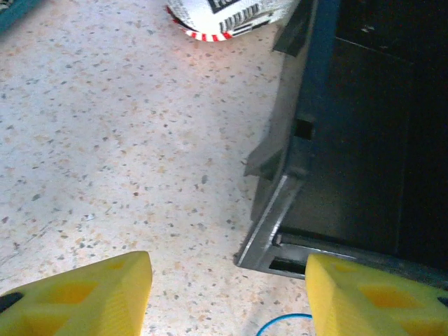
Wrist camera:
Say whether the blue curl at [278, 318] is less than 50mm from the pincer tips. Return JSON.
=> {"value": false}
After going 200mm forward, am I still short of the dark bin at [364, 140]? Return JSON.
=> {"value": false}
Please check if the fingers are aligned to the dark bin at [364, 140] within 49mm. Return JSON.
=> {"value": false}
